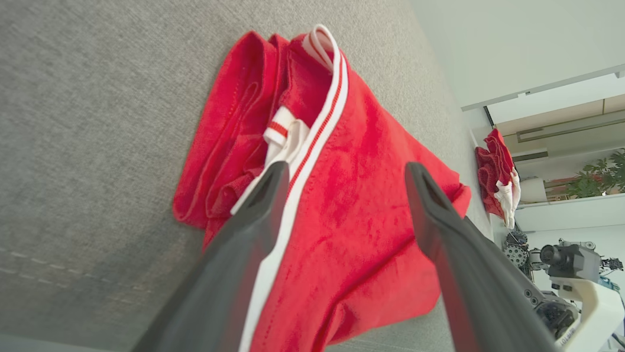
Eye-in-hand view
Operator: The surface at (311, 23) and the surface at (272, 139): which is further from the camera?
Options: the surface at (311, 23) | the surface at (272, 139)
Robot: the surface at (311, 23)
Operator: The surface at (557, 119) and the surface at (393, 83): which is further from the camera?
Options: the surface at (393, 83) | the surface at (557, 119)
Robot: the surface at (557, 119)
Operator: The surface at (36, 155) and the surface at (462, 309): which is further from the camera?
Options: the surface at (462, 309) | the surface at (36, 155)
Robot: the surface at (36, 155)
